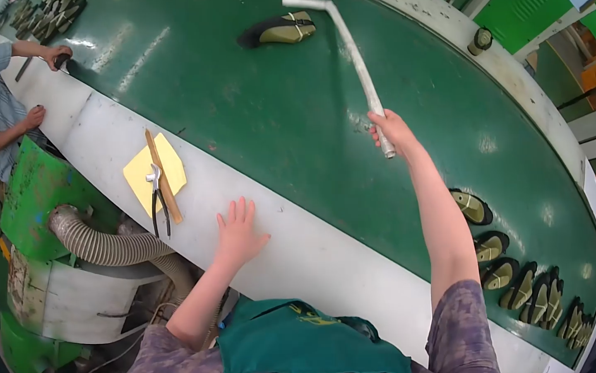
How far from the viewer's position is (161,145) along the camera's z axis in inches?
22.99

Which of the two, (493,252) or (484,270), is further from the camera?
(484,270)

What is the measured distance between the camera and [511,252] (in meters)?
0.605

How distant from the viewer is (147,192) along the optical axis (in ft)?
1.814

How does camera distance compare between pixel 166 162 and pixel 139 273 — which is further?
pixel 139 273

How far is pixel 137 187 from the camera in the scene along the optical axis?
1.821 feet

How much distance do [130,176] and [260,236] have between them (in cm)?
38.9

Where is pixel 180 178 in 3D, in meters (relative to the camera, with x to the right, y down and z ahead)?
(-0.286, -0.024, 0.573)

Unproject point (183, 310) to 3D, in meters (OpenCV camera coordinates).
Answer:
(-0.203, 0.216, 0.374)

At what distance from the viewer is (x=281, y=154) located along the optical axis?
0.650 metres

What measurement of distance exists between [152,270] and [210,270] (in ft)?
2.551

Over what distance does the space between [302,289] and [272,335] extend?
277 millimetres

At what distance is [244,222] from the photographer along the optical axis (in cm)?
52.6

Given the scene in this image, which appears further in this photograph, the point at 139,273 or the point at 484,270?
the point at 139,273

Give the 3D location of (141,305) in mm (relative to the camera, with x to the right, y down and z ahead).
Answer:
(-828, 611, 1041)

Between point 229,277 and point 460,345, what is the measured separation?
0.382 meters

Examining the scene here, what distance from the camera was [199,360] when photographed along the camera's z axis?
0.210 m

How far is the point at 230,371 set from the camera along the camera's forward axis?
197mm

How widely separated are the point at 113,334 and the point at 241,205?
1035mm

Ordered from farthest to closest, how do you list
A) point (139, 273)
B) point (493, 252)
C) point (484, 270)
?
point (139, 273) > point (484, 270) > point (493, 252)

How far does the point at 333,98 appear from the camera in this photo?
2.225ft

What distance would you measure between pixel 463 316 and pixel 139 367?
37.5 centimetres

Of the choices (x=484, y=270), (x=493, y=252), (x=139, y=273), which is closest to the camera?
(x=493, y=252)
